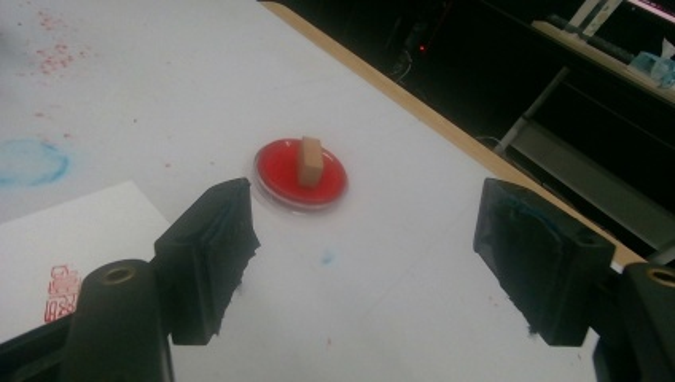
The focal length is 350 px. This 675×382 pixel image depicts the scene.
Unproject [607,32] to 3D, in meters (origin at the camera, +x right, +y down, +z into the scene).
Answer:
(1.019, -0.600, 1.289)

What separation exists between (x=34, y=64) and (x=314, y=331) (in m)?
0.318

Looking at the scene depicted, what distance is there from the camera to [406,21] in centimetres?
178.7

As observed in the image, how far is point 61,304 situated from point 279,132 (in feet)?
0.704

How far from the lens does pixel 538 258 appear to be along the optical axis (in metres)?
0.077

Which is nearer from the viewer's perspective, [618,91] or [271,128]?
[271,128]

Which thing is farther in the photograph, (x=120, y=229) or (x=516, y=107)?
(x=516, y=107)

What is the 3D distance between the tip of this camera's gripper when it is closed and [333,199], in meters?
0.161

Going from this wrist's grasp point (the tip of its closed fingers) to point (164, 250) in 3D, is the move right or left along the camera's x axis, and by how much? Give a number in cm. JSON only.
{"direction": "left", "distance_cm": 4.2}

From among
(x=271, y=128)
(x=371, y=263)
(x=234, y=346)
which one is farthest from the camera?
(x=271, y=128)

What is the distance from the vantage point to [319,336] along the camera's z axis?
206 mm

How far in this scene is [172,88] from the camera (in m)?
0.328

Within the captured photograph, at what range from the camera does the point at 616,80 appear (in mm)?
1198

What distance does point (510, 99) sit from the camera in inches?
60.57

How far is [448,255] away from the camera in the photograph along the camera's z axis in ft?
0.958

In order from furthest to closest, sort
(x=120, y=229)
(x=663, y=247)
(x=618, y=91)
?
(x=663, y=247)
(x=618, y=91)
(x=120, y=229)

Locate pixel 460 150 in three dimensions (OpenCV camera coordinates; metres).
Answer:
(0.157, -0.052, 0.433)

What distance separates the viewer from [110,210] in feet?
0.716

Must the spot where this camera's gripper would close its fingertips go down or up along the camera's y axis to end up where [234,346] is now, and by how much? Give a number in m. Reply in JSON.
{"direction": "down", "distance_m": 0.075}

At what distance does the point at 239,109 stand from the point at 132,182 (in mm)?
134

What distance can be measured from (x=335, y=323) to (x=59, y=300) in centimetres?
14.8

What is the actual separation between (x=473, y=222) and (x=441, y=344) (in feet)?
0.479

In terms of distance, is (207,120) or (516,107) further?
(516,107)

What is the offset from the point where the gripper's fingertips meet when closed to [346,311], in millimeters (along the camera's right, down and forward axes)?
(-2, 69, 111)

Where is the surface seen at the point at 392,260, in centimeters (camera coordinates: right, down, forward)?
(4.4, 5.3, 26.7)

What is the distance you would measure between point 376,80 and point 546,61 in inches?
48.18

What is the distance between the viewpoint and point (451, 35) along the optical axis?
1662 millimetres
